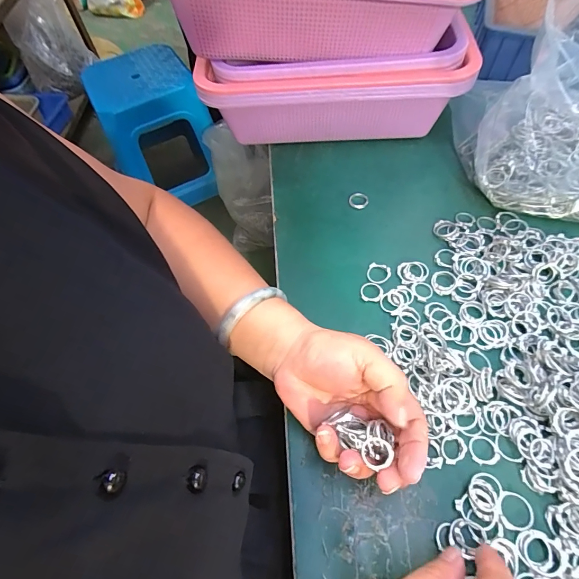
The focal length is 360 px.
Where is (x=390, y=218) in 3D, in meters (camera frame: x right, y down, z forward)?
(0.111, -0.077, 0.391)

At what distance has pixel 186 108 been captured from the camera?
0.995 meters

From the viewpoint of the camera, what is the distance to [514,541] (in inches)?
9.29

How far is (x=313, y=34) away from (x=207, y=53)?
0.110m

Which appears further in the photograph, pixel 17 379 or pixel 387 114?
pixel 387 114

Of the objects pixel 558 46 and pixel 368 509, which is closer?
pixel 368 509

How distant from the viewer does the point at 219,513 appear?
19.0cm

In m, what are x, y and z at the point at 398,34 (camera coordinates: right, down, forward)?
(0.103, -0.240, 0.337)

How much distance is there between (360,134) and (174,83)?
76.1cm

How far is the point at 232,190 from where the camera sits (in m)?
1.089

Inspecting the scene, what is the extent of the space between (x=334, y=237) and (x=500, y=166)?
191mm

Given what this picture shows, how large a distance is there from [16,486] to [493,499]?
0.275 m

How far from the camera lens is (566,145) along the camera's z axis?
372mm

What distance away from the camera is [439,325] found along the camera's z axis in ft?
1.042

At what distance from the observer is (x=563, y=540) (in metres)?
0.232

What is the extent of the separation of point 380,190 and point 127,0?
8.157 ft

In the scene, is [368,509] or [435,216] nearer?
[368,509]

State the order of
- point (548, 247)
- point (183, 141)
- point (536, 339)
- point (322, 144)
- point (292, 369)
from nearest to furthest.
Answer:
point (292, 369), point (536, 339), point (548, 247), point (322, 144), point (183, 141)

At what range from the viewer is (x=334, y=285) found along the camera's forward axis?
350mm

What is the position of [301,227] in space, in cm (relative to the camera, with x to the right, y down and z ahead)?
(1.4, -6.8, 39.0)

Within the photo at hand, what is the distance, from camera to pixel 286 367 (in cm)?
25.0

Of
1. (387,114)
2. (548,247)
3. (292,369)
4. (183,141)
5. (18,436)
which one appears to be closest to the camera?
(18,436)

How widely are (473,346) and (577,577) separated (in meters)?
0.156
